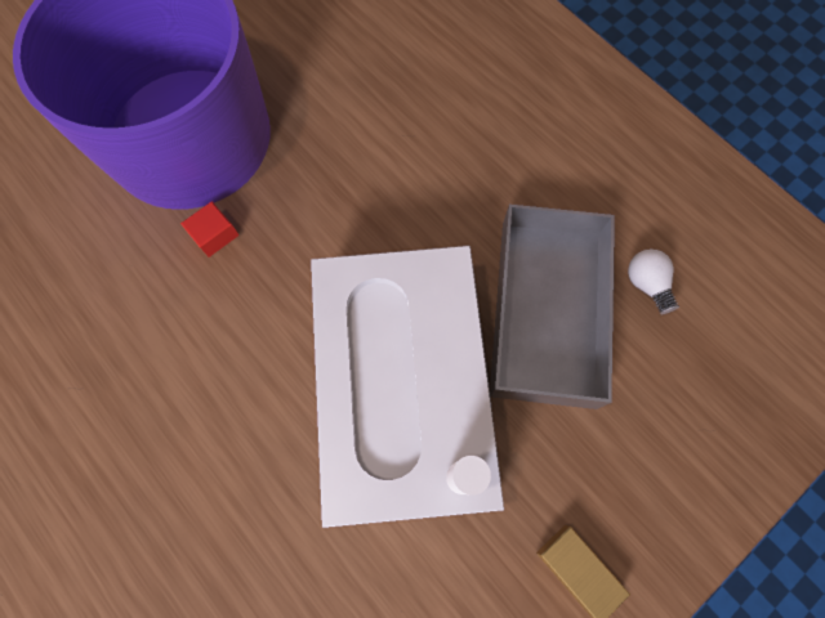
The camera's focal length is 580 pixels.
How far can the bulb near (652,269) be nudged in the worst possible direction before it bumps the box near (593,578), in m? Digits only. 0.156
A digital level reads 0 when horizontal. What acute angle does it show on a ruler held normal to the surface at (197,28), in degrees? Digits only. 3
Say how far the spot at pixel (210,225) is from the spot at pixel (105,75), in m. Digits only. 0.147
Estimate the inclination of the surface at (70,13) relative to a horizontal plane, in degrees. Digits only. 88
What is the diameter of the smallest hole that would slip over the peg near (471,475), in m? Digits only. 0.018
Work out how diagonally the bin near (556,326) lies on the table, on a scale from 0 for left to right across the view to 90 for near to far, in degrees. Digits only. 83
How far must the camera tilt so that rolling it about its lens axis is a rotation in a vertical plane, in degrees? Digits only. 73
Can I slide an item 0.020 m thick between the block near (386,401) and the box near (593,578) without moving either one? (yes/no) Yes
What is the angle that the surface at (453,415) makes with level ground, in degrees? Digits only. 0
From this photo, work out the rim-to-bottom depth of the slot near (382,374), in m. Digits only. 0.009
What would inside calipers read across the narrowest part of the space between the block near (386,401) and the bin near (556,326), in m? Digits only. 0.008
